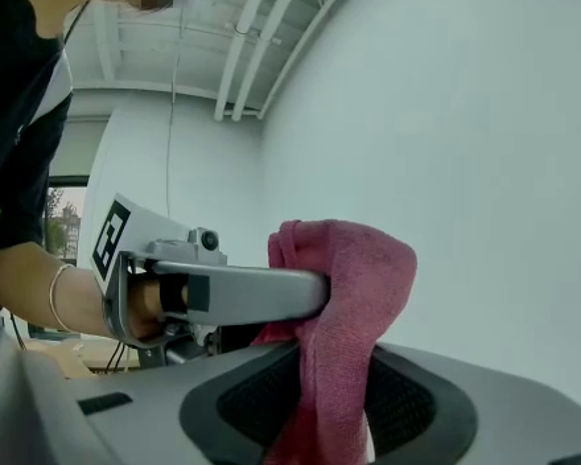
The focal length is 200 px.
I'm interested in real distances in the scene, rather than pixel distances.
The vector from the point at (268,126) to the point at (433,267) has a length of 196.3cm.
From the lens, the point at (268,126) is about 189.0cm away.
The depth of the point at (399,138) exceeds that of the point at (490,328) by 25.9cm.
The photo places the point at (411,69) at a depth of 46.6cm.
